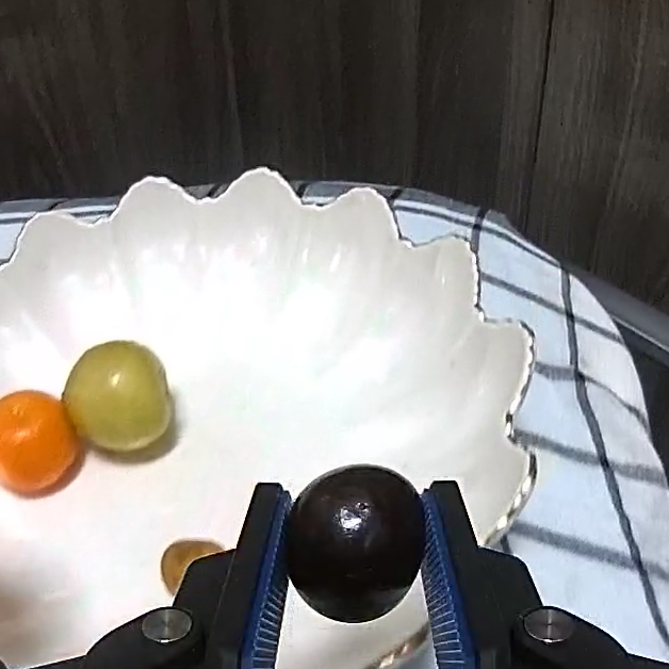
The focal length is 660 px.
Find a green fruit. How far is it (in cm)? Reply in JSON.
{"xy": [117, 395], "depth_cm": 25.4}
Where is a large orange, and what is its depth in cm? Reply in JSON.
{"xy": [28, 443], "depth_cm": 24.7}
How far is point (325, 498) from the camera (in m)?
0.105
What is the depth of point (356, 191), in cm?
32.2
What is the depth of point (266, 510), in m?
0.103
